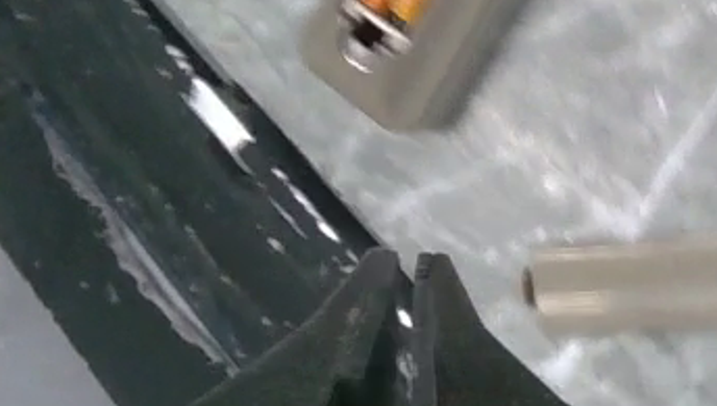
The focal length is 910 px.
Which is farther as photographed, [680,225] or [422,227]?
[422,227]

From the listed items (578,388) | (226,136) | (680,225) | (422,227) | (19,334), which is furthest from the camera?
(19,334)

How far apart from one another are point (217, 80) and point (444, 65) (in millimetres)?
103

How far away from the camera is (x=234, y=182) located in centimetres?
31.2

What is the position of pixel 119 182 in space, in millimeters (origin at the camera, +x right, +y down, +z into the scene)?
(-87, -8, 340)

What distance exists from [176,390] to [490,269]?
130 millimetres

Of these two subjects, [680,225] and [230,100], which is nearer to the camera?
[680,225]

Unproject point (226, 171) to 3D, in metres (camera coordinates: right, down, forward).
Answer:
(-0.044, -0.011, 0.313)

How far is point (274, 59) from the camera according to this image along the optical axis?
0.298 meters

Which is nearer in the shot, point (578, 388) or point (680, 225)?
point (680, 225)

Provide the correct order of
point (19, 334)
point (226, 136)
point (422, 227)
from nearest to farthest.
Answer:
point (422, 227) → point (226, 136) → point (19, 334)

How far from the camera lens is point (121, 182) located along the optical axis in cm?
34.0

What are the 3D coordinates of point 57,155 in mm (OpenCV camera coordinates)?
(-113, -19, 351)

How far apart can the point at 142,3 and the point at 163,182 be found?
6.6cm

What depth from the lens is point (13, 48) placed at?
0.361 m

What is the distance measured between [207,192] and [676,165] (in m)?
0.161

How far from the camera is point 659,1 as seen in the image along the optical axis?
0.749ft

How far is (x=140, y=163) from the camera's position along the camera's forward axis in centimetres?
33.5

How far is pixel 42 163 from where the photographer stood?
1.167 feet

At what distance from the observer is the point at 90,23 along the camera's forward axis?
34.0 centimetres

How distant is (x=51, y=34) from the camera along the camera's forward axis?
0.352 meters

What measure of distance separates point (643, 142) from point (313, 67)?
98 mm

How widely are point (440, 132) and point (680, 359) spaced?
93 millimetres
